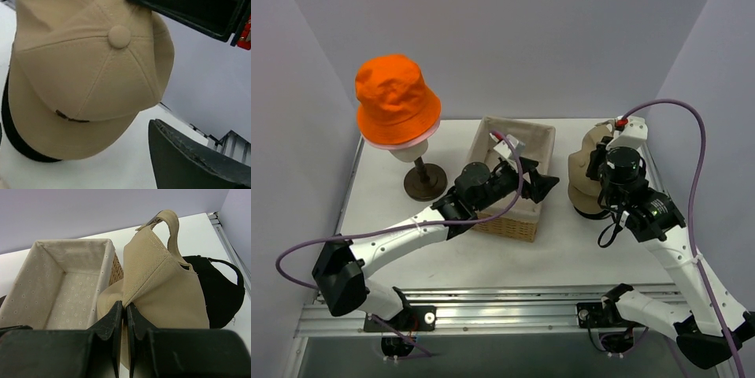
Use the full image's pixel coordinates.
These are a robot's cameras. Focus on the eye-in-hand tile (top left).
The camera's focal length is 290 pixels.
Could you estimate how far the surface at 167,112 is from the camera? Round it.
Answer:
69 centimeters.
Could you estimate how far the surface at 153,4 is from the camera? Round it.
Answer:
20 centimeters.
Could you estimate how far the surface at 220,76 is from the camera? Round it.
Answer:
66 centimeters.
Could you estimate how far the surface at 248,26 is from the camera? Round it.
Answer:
16 centimeters.
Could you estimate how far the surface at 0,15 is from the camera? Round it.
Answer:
68 centimeters.
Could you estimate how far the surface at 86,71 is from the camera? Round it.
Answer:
22 centimeters.
